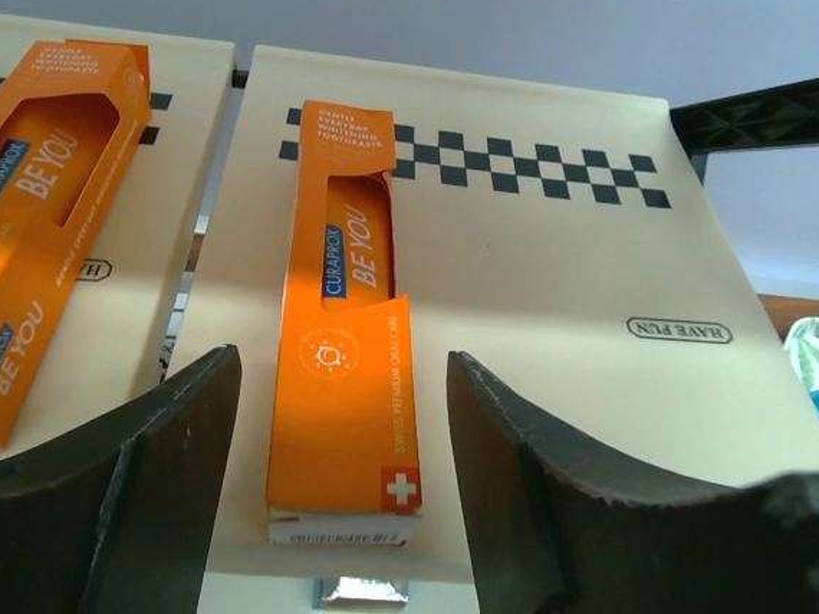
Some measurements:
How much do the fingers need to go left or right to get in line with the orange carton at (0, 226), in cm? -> 9.9 to the left
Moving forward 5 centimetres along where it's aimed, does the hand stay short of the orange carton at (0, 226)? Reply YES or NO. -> NO.
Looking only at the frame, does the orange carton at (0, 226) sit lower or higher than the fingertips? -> Higher.
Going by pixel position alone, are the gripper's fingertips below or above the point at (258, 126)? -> Below.
